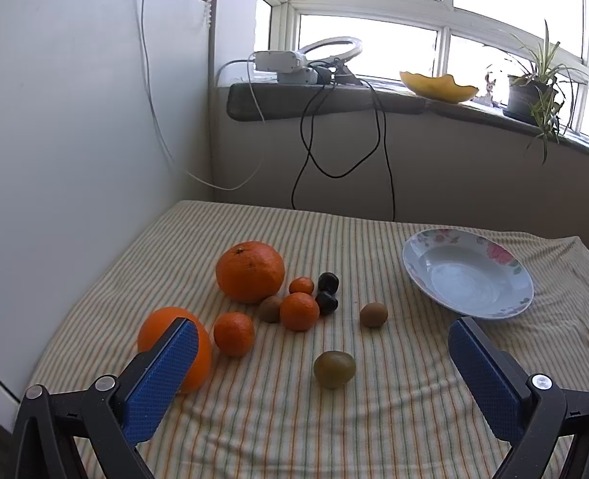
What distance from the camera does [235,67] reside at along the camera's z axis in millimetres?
624

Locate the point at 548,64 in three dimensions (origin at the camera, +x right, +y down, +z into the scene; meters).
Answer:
(0.628, -0.446, 0.439)

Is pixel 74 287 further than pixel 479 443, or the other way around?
pixel 74 287

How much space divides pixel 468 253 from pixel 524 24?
4.771 feet

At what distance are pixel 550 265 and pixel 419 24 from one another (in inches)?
46.31

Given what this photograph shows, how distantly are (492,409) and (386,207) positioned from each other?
62.2cm

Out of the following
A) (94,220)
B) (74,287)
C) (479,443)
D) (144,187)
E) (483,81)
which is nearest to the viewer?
(479,443)

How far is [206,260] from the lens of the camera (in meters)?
0.376

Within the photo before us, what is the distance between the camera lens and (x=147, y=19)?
12.46 inches

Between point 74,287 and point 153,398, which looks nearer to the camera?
point 153,398

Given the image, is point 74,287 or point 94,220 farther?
point 94,220

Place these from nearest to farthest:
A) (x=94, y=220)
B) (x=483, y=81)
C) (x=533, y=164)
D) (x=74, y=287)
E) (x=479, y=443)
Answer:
(x=479, y=443) < (x=74, y=287) < (x=94, y=220) < (x=533, y=164) < (x=483, y=81)

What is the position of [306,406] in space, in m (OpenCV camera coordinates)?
(0.007, 0.132, 0.209)

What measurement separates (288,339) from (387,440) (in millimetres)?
131

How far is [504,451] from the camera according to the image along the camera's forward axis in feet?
0.485

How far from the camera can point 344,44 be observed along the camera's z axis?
2.889 ft

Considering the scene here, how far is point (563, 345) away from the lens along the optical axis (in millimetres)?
220

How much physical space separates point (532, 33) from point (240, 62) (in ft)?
4.714

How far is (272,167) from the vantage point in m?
0.643

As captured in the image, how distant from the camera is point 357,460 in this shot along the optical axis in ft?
0.550

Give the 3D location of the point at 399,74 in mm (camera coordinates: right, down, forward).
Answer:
(241, -395, 597)

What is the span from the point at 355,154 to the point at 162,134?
1.265 feet

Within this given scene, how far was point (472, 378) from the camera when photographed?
0.076 meters
